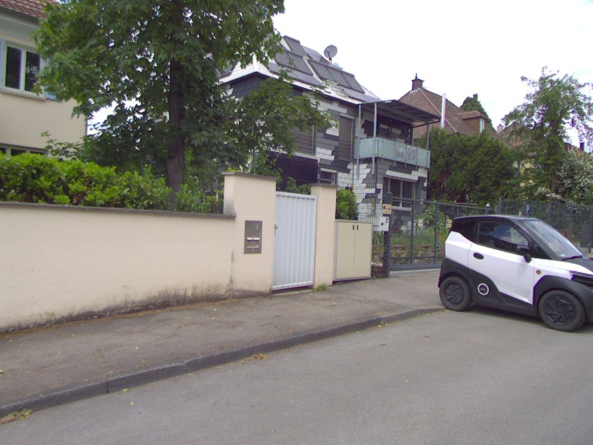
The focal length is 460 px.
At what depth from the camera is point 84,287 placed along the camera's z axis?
5.58 meters

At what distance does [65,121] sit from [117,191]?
9.46 metres

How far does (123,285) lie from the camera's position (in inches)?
235

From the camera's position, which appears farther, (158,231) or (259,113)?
(259,113)

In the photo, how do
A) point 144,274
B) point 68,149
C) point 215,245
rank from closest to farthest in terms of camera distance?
point 144,274 → point 215,245 → point 68,149

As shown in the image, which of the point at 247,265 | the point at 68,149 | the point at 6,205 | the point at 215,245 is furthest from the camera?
the point at 68,149

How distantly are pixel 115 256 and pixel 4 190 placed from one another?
1.96 meters

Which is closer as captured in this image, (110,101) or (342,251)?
(110,101)

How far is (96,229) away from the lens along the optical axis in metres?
5.66

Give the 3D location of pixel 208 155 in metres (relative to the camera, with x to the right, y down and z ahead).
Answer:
(-1.54, -1.12, 7.90)

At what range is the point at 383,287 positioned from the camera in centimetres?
895

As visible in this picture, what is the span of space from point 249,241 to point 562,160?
22809mm

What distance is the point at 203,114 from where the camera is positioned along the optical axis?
7.87 m

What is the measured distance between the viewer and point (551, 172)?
80.8 ft

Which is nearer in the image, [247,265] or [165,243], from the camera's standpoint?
[165,243]

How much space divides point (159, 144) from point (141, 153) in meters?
1.01

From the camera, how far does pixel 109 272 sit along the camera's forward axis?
5.82 meters

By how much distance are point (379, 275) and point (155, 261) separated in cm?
523

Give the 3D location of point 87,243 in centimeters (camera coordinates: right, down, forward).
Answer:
(-262, 25, 560)

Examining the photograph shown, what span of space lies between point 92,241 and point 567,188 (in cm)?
2509

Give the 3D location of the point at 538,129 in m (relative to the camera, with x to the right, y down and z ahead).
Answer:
(12.05, -4.52, 24.53)

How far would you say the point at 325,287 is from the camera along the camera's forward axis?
863cm

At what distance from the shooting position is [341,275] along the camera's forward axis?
9161 mm
